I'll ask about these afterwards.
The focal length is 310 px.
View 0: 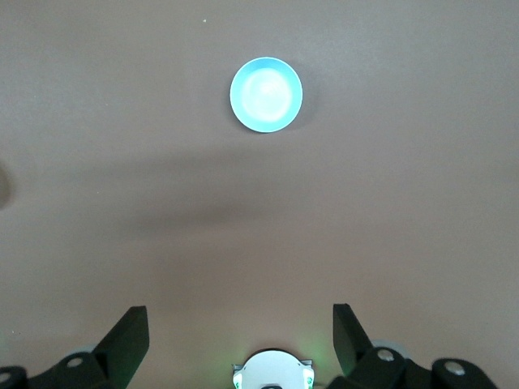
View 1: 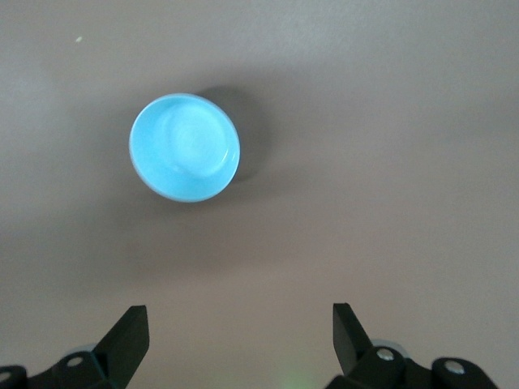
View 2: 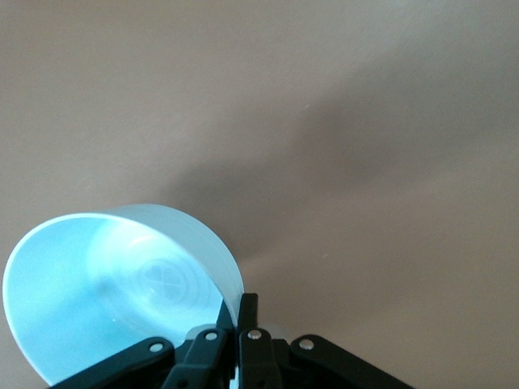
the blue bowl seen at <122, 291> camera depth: 19.8 centimetres
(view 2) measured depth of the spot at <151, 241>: 19.2 centimetres
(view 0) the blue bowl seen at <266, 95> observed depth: 55.0 centimetres
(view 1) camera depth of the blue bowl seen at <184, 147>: 38.2 centimetres
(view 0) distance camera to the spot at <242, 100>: 55.0 centimetres
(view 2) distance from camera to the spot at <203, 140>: 29.3 centimetres
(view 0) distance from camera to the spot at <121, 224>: 63.1 centimetres
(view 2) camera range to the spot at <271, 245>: 31.7 centimetres
